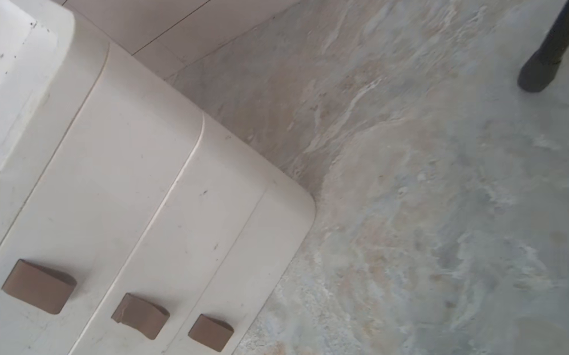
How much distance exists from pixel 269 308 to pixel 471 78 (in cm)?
24.4

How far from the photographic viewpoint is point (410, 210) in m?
0.32

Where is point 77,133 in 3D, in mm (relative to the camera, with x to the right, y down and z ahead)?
(-117, -23, 197)

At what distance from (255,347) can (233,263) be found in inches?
3.32

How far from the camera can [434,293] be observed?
295 mm

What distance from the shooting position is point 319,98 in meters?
0.42

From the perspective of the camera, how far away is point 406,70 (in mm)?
370

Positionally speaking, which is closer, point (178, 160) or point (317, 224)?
point (178, 160)

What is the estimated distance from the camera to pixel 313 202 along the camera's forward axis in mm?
372

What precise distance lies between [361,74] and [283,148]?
4.05 inches

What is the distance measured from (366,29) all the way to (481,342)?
0.914 feet

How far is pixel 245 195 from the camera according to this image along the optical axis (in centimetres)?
29.9

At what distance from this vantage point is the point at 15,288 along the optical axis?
0.668 ft

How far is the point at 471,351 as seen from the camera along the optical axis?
273mm

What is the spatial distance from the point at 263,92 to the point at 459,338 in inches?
11.97

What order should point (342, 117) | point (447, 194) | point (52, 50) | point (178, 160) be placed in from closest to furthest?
point (52, 50), point (178, 160), point (447, 194), point (342, 117)

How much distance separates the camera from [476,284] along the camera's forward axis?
284 millimetres

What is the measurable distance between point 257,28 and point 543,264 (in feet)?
1.32

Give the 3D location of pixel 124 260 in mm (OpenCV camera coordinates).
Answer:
(-110, 53, 250)

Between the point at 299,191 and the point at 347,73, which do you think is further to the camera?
the point at 347,73

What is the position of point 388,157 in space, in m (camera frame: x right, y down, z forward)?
(0.084, -0.017, 0.349)

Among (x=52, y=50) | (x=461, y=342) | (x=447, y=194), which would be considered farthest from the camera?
(x=447, y=194)

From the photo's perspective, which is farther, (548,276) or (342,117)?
(342,117)
